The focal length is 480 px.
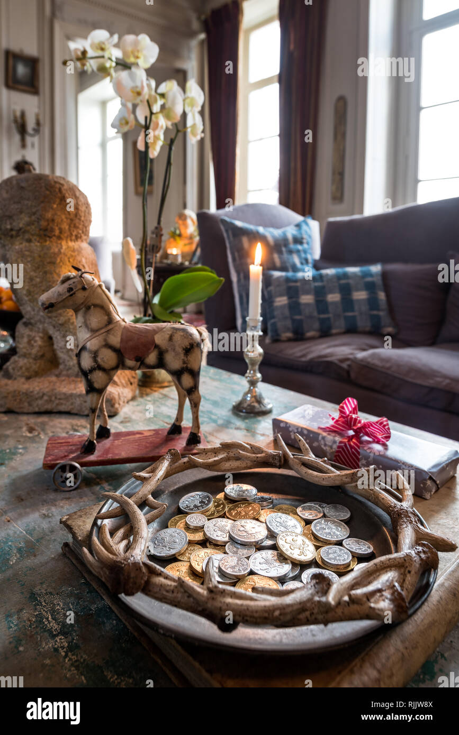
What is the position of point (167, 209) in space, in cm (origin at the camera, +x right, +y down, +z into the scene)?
(-68, -174, 524)

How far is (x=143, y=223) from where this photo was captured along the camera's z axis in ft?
3.83

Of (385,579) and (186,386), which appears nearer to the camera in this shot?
(385,579)

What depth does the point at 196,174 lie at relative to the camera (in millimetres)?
4914

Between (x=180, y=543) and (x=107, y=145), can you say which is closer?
(x=180, y=543)

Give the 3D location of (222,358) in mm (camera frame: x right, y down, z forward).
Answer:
(-31, -39, 2012)

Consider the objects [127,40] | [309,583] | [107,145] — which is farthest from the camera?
[107,145]

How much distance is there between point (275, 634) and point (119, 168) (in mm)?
7314

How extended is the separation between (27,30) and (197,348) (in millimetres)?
4555

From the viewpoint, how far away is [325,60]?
3.37 meters

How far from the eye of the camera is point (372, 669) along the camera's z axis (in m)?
0.36

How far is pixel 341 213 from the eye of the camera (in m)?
3.37

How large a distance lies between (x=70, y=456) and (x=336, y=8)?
147 inches

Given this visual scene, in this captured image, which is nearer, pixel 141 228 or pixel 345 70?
pixel 345 70

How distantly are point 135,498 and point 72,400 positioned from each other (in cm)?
57

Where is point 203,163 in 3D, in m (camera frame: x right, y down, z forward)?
(-0.27, -2.09, 4.86)

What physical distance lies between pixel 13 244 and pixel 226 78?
161 inches

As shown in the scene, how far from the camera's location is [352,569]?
48cm

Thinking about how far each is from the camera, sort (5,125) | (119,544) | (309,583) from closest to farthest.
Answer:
(309,583) < (119,544) < (5,125)

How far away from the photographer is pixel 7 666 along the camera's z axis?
0.40 meters

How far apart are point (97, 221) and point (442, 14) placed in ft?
17.7

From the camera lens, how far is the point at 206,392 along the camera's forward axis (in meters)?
1.17

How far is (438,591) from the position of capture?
0.45 metres
